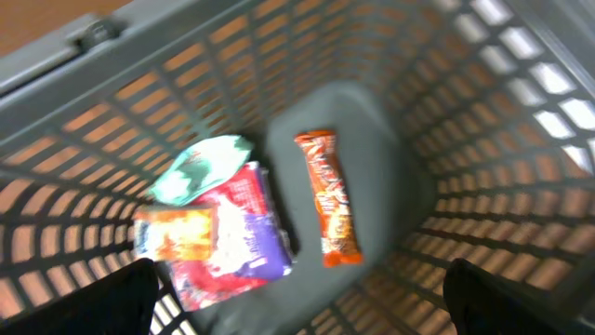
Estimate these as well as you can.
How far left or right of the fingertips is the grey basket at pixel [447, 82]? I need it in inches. Compared with the fingertips, the grey basket at pixel [447, 82] sits off to the side by 5.9 in right.
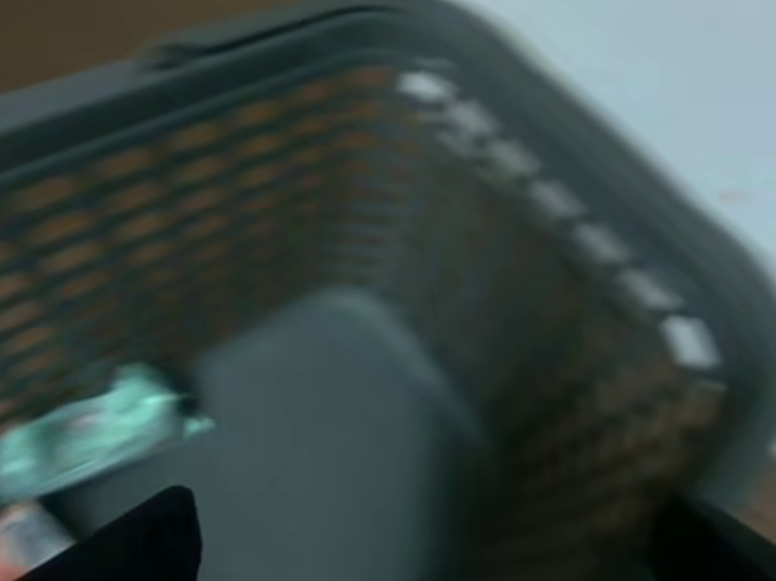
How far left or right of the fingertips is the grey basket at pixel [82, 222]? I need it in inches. Compared with the fingertips, the grey basket at pixel [82, 222] sits off to the side by 6.4 in left.
